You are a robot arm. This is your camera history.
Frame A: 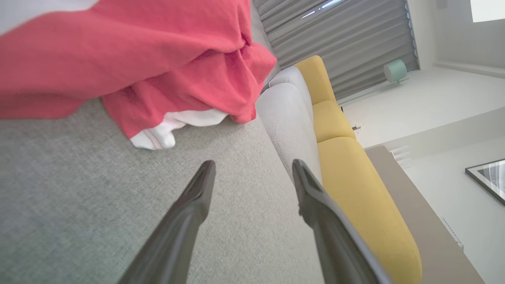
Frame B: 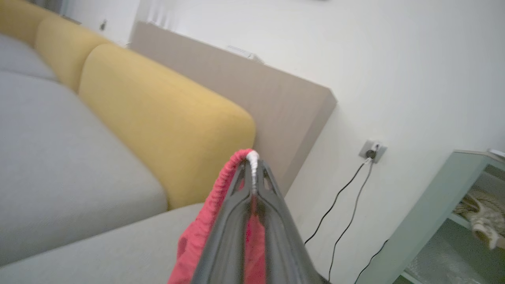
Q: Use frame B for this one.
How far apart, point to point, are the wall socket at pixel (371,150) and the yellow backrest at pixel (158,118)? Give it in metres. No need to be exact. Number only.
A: 0.9
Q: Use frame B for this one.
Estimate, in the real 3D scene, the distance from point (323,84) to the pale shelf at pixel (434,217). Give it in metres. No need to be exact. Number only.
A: 0.7
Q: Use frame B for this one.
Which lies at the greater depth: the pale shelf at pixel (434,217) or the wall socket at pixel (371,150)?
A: wall socket
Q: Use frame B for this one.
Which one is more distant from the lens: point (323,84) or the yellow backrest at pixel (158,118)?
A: point (323,84)
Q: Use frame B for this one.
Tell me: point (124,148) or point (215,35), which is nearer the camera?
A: point (124,148)
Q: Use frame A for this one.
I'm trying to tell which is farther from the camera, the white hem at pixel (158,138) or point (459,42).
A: point (459,42)
